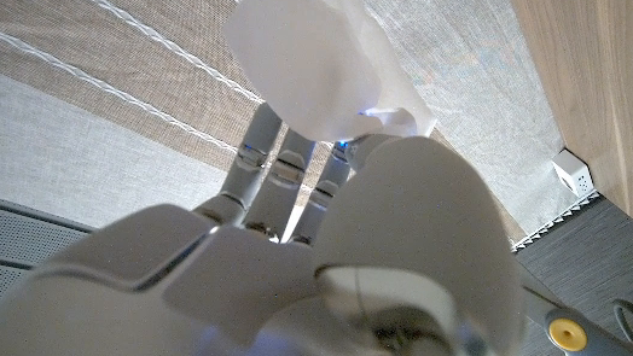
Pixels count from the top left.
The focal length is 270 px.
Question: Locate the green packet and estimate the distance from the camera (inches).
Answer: There isn't a green packet in this view.

Question: Locate a white box with one point.
Answer: [571, 174]

